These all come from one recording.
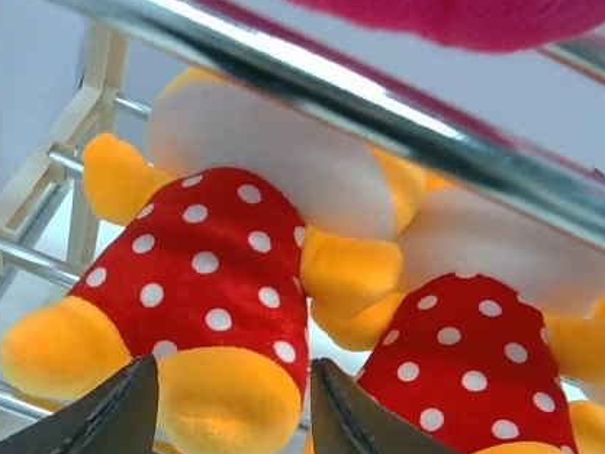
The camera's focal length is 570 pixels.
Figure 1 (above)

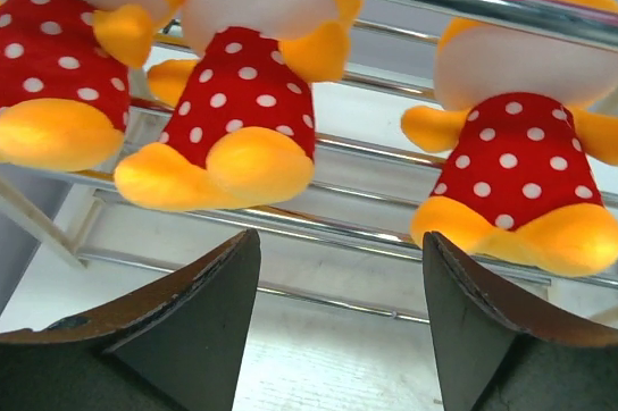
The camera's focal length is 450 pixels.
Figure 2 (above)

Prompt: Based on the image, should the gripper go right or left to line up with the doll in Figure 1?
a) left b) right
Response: b)

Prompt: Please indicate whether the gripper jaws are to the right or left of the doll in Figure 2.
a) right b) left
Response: a)

